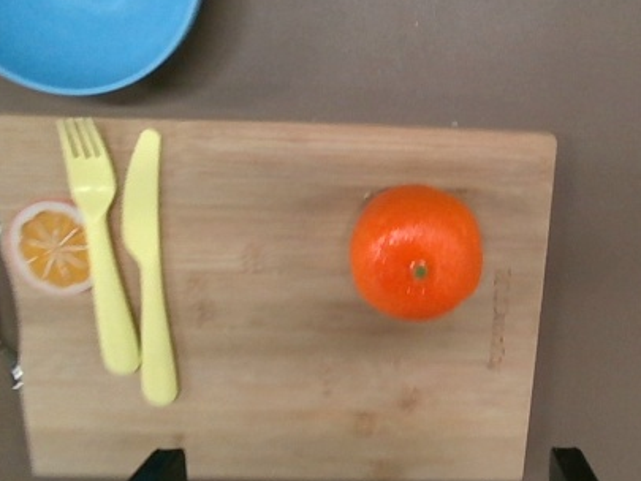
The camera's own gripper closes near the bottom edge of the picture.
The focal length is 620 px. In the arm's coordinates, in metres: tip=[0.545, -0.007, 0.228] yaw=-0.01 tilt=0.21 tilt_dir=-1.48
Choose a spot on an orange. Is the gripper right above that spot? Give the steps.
Orange: pixel (415, 239)
Going straight down, the gripper lands at: (381, 260)
Offset right in the image ≈ 0.018 m
Offset up in the image ≈ 0.010 m
Image right, in the arm's axes = (cos(yaw), sin(yaw)) = (cos(-0.01), sin(-0.01)) = (1.000, -0.010)
Image up, in the arm's axes = (-sin(yaw), cos(yaw)) = (0.010, 1.000)
Move = offset right · image right + offset up · image up = 0.018 · (1.000, -0.010) + 0.010 · (0.010, 1.000) = (0.018, 0.010) m
Target = tip + move = (0.545, -0.007) + (0.018, 0.010) = (0.563, 0.003) m
Distance to move = √(0.018² + 0.010²) = 0.021 m
Lined up (within 0.02 m)? 0.021 ≥ 0.02, so no
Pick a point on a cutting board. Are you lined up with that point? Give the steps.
Cutting board: pixel (306, 385)
Going straight down, the gripper lands at: (381, 260)
Offset right in the image ≈ -0.053 m
Offset up in the image ≈ -0.103 m
Image right, in the arm's axes = (cos(yaw), sin(yaw)) = (cos(-0.01), sin(-0.01)) = (1.000, -0.010)
Image up, in the arm's axes = (-sin(yaw), cos(yaw)) = (0.010, 1.000)
Move = offset right · image right + offset up · image up = -0.053 · (1.000, -0.010) + (-0.103) · (0.010, 1.000) = (-0.054, -0.102) m
Target = tip + move = (0.545, -0.007) + (-0.054, -0.102) = (0.491, -0.109) m
Distance to move = √((-0.054)² + (-0.102)²) = 0.115 m
Lined up (within 0.02 m)? 0.115 ≥ 0.02, so no
